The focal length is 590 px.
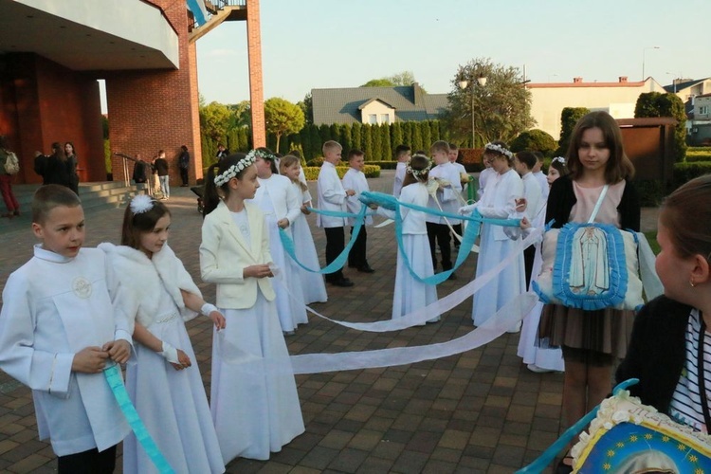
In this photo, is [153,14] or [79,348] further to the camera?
[153,14]

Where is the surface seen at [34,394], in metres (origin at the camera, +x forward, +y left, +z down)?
(2.61, 1.42, 0.70)

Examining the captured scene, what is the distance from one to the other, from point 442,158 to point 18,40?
652 inches

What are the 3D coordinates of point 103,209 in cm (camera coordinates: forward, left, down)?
(1983, 846, -94)

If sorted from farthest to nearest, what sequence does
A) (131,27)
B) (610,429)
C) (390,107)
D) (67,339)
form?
(390,107) > (131,27) > (67,339) > (610,429)

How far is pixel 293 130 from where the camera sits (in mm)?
65125

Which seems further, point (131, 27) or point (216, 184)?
point (131, 27)

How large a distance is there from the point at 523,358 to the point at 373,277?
408 cm

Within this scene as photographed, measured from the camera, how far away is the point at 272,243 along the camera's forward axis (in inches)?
263

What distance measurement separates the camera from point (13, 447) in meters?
3.96

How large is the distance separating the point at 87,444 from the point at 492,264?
4.79 meters

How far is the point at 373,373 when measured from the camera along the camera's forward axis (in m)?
5.17

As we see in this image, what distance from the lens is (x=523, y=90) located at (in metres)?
41.9

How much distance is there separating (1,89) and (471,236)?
72.1ft

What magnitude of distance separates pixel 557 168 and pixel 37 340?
5863mm

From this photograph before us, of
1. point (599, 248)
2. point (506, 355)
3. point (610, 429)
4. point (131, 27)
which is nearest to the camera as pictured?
point (610, 429)

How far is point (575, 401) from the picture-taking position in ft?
10.8

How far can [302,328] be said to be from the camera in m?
6.65

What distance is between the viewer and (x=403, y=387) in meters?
4.84

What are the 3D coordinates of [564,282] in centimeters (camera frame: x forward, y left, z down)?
(299, -106, 23)

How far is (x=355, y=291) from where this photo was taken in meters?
8.24

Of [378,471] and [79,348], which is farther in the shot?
[378,471]

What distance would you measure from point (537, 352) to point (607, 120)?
2439mm
